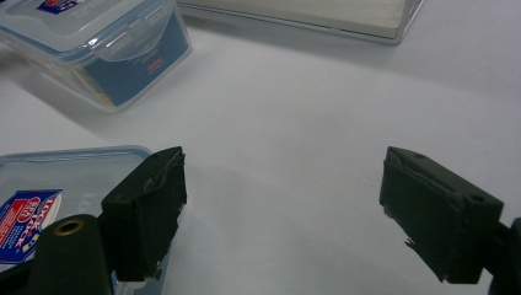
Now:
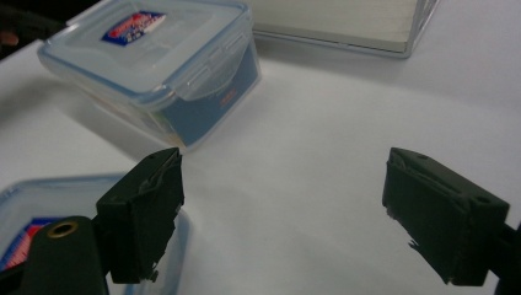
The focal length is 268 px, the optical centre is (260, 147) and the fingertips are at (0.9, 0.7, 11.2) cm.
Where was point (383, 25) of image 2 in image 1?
[375, 11]
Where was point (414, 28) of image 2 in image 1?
[405, 15]
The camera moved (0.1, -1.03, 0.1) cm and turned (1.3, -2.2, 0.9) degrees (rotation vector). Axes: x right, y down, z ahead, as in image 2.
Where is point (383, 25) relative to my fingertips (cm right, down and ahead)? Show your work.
Match in image 1: (375, 11)
Lens distortion: small
Corrected for the turn = (375, 11) rotated by (-1.3, 2.2, -0.9) degrees = (384, 14)
Parallax in y = 14 − 25 = -11 px
Pixels from centre = 14 − 147 = -133 px
Depth = (focal length × move down − pixels from centre × move ahead) / parallax = (268 × (-1.03) − (-133) × 0.1) / (-11) = (-276.04 − (-13.3)) / (-11) = -262.74 / (-11) = 23.9 cm
Right of the camera ≈ 11.2 cm
Down from the camera ≈ -11.0 cm
Offset = (right, down, depth) − fingertips = (11.2, -11.0, 23.9) − (0.9, 0.7, 11.2) = (10.3, -11.7, 12.7) cm
Would the fingertips close on that exact spot? no
